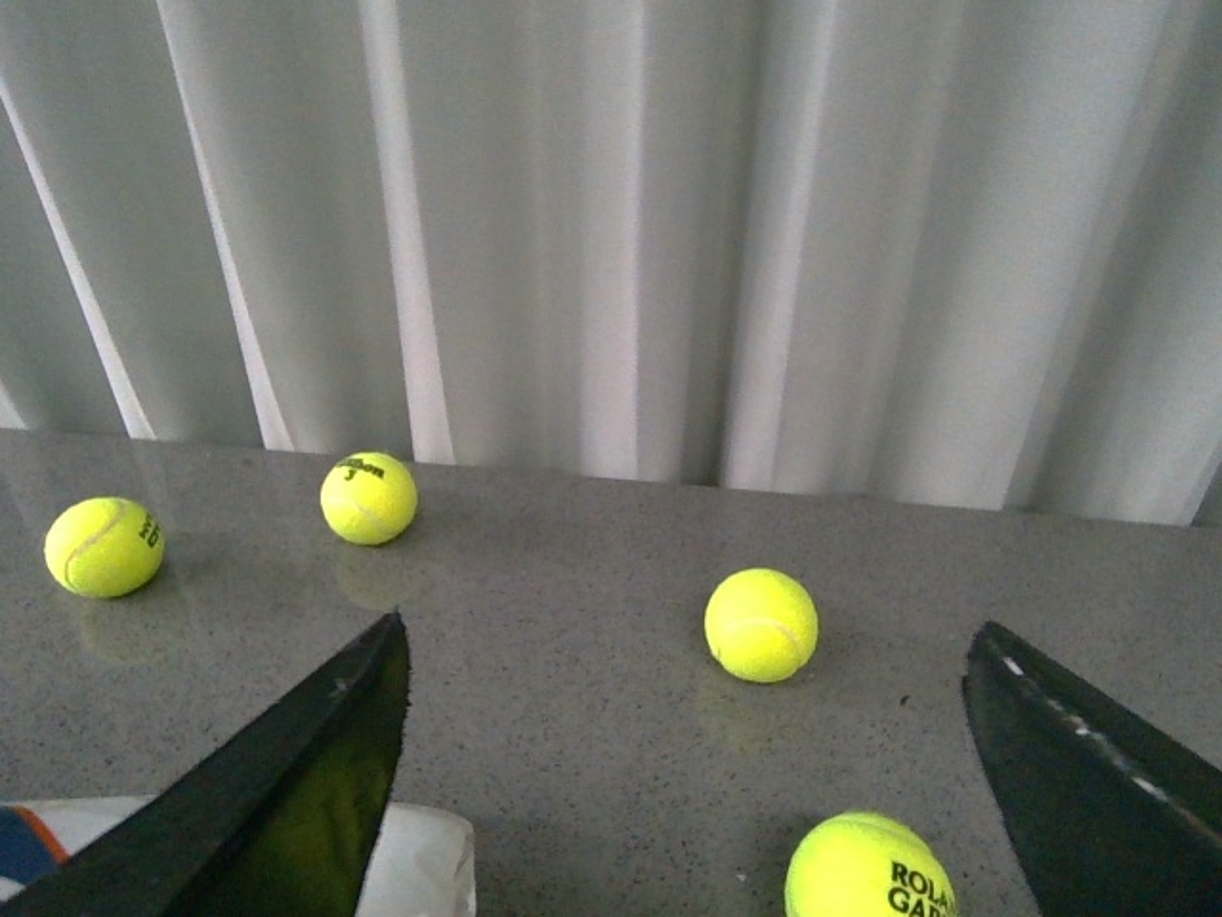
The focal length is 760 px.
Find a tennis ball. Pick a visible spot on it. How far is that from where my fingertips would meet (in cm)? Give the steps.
Where the fingertips would meet: pixel (671, 638), depth ≈ 10.0 cm
Tennis ball: pixel (760, 619), depth ≈ 44.3 cm
Forward = object depth − fingertip depth = 44.3 − 10.0 = 34.3 cm
Right of the fingertips ≈ 7.9 cm
Down from the fingertips ≈ 6.6 cm
Distance = √(forward² + right² + down²) = √(34.3² + 7.9² + 6.6²) = 35.8 cm
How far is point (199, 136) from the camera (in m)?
0.537
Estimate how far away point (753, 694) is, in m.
0.460
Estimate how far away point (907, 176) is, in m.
0.539
